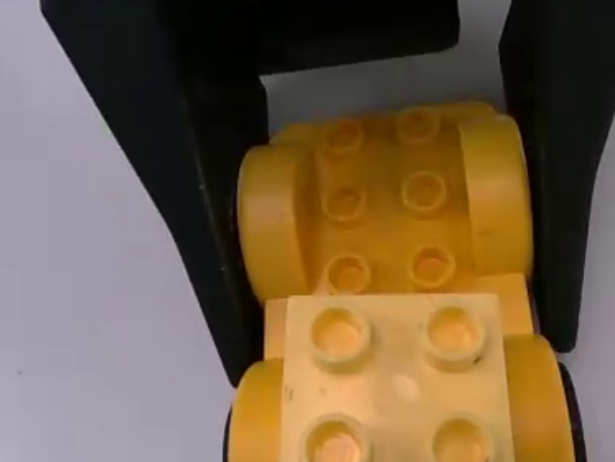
**What's the range from the camera to the spot at pixel (167, 334)? I need it in mm. Roughly is fine.**
154 mm

**Depth of the spot at pixel (594, 20) from the viewer? I need it in mm. Roughly is fine.**
97 mm

**Determine the distance from the spot at pixel (404, 154) to the spot at pixel (167, 334). I need it in mm. Roughly is fine.**
70 mm

**Which of the two, the spot at pixel (404, 154) or the spot at pixel (30, 40), is further from the camera?**
The spot at pixel (30, 40)

**is the spot at pixel (155, 108) more distant from the lens than the spot at pixel (480, 350)**
Yes

**what depth is the spot at pixel (358, 210) at
I need it in mm. Roughly is fine.**
124 mm

**How far do you reckon the spot at pixel (594, 20) is from the spot at pixel (30, 40)? I need it in mm. Roughly is fine.**
177 mm

